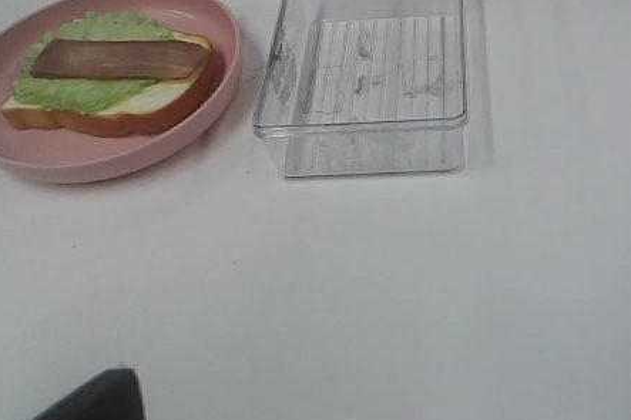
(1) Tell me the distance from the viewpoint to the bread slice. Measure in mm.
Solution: 487 mm
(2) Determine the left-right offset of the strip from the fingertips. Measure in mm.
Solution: left 159 mm
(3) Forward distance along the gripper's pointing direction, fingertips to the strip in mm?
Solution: 420 mm
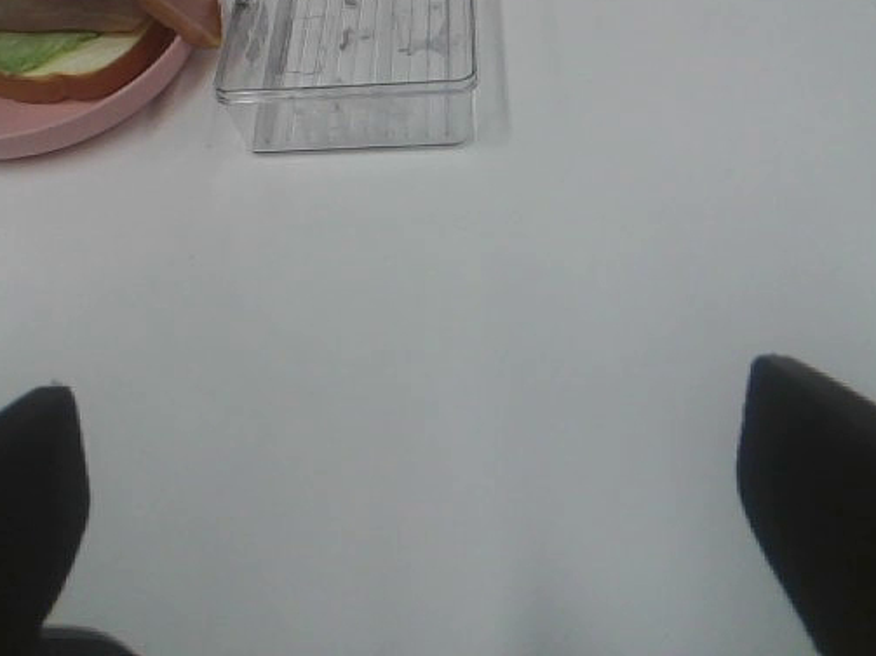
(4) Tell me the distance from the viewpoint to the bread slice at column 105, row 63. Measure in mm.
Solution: 487 mm
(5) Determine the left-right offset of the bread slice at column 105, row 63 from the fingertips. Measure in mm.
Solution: left 155 mm
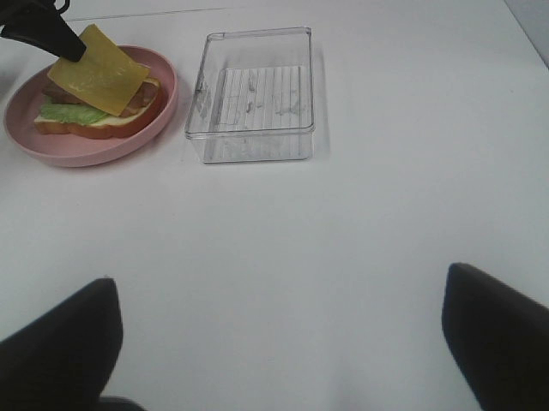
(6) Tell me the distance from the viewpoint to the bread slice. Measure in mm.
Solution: 485 mm
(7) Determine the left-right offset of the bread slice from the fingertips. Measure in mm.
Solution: left 173 mm
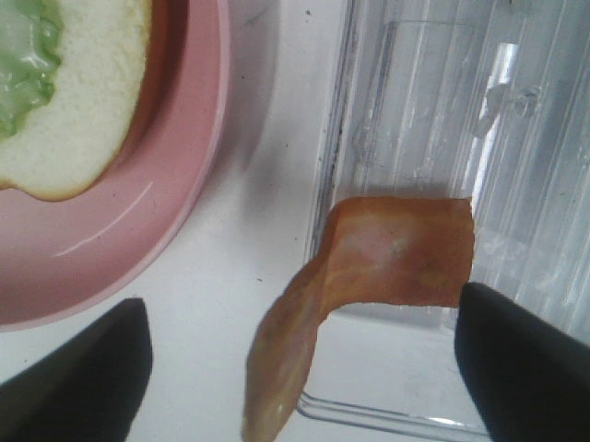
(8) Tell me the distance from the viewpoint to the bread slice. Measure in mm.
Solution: 150 mm
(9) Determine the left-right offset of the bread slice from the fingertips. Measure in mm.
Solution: left 72 mm
